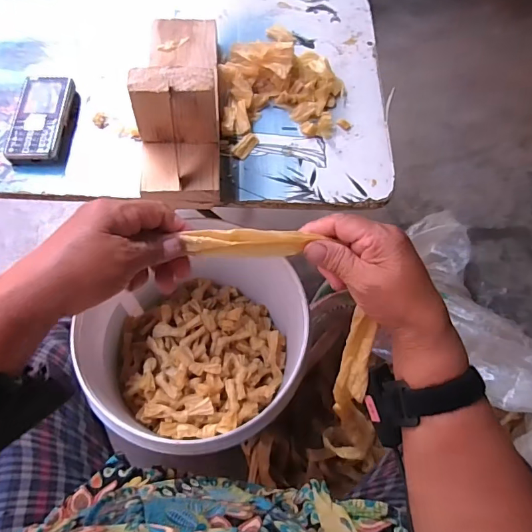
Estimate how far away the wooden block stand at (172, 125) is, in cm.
47.1
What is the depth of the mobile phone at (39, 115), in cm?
49.7
